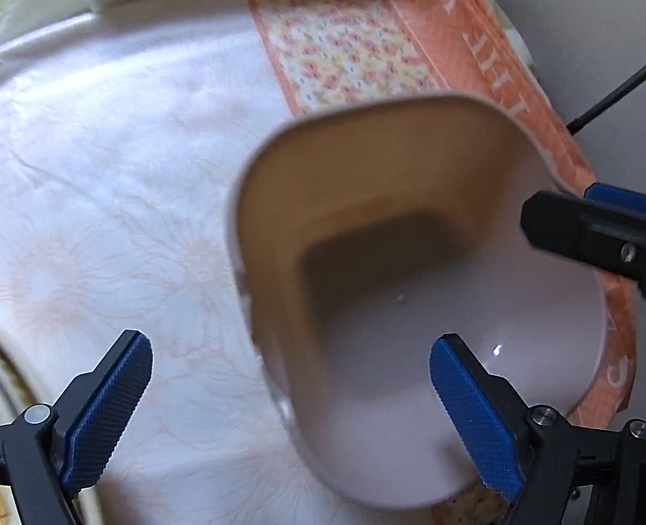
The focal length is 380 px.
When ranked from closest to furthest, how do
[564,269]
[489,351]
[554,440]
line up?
[554,440] < [564,269] < [489,351]

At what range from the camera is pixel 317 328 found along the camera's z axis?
0.17 m

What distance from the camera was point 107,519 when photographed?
0.13m

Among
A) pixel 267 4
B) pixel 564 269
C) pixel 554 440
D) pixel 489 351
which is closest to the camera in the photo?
pixel 554 440

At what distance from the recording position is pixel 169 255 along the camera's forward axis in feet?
0.57

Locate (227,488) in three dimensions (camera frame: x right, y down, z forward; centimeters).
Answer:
(-4.1, 10.4, 14.9)

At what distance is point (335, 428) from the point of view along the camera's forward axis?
0.16 m

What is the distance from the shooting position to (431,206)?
199 millimetres

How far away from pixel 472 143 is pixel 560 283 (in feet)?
0.26

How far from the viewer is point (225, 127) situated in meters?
0.20

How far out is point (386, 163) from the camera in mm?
172

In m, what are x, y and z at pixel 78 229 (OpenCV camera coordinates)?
(-0.123, -0.015, 0.165)

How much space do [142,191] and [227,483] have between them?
0.486 feet

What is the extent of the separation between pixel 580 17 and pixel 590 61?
0.09 m

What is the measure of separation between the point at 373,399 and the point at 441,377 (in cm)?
6.6

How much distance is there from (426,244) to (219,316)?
0.11 m

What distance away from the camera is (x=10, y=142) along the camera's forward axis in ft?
0.55

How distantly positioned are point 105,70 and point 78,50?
0.107 feet

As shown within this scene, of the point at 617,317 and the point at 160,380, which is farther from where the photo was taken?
the point at 617,317

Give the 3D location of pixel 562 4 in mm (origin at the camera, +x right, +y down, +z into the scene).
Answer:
(485, -484, 512)

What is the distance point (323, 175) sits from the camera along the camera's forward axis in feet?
0.54

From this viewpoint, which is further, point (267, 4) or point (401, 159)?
point (267, 4)

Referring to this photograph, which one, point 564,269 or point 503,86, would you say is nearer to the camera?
point 564,269
